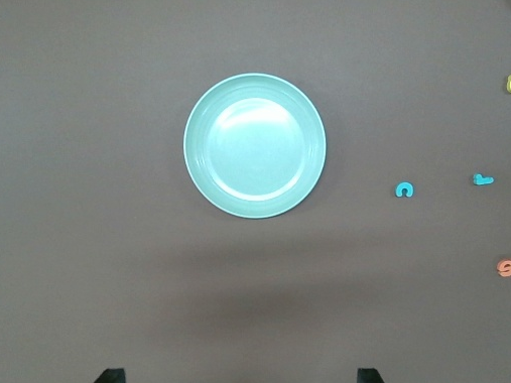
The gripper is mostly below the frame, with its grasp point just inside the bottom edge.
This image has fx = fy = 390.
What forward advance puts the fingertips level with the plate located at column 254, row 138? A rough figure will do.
In the gripper's forward direction, the gap from the tips to the plate located at column 254, row 138 measures 41 cm.
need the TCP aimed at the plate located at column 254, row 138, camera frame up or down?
To aim directly at the plate located at column 254, row 138, the end effector must shift, in its own camera frame, up.
